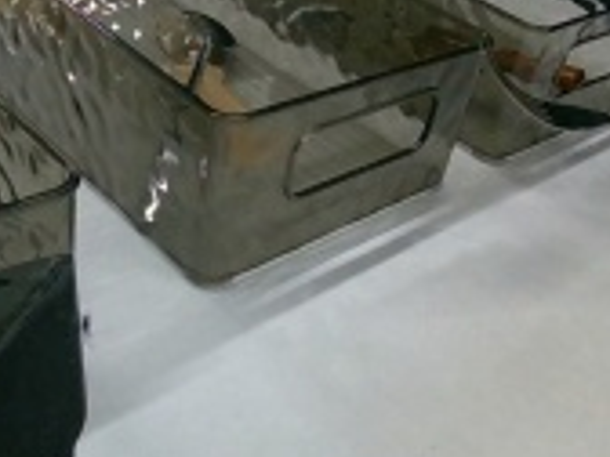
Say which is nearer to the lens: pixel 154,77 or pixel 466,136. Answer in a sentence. Out of pixel 154,77 and pixel 466,136, closest to the camera is pixel 154,77.
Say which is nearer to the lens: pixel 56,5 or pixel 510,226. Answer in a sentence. Out of pixel 56,5 and pixel 510,226, closest to the camera is pixel 56,5.
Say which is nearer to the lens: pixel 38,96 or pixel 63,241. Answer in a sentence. Out of pixel 38,96 and pixel 63,241, closest to the camera is pixel 63,241.
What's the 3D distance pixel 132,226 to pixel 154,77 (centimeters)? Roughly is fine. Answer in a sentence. In the real scene, pixel 132,226 and pixel 154,77 are separated by 7 cm, point to point.
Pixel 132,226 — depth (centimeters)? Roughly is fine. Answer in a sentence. Relative to the camera, pixel 132,226 sits at a depth of 33 cm.
